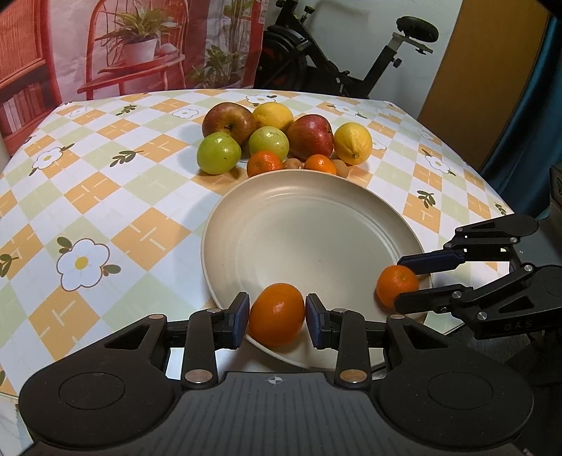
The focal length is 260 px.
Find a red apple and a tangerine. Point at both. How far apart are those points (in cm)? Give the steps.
Red apple: pixel (312, 134), depth ≈ 28.9 cm
Tangerine: pixel (277, 313), depth ≈ 14.8 cm
Gap in the image plane ≈ 16.9 cm
Depth gap = 28.9 − 14.8 = 14.1 cm
Distance = √(gap in the image plane² + depth gap²) = √(16.9² + 14.1²) = 22.0 cm
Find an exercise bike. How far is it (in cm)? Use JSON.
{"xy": [316, 63], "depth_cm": 113.5}
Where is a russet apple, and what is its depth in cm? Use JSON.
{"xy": [228, 121], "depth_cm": 28.2}
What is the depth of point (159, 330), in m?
0.083
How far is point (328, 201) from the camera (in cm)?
27.2
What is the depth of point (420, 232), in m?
0.279
